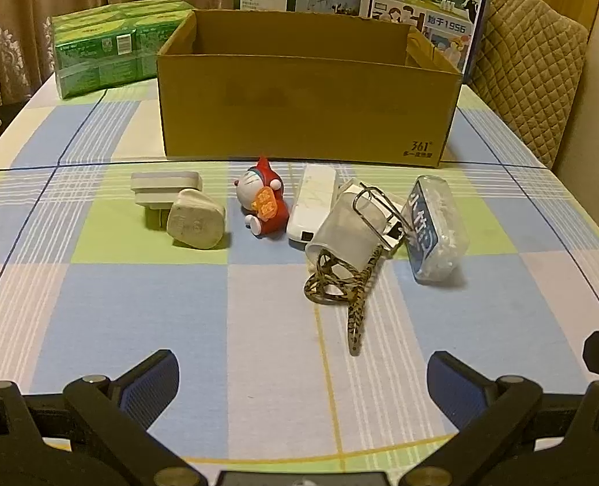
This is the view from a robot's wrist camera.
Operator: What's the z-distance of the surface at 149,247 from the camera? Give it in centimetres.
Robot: Approximately 37.5 cm.
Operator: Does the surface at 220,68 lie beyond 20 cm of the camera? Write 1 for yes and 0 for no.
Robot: 1
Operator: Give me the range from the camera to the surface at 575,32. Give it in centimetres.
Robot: Approximately 78.8 cm.
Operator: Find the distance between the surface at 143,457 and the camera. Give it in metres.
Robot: Approximately 0.063 m.
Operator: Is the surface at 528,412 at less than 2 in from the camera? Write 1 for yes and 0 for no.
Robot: 0
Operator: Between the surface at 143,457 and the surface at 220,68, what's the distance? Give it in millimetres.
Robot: Approximately 412 mm.
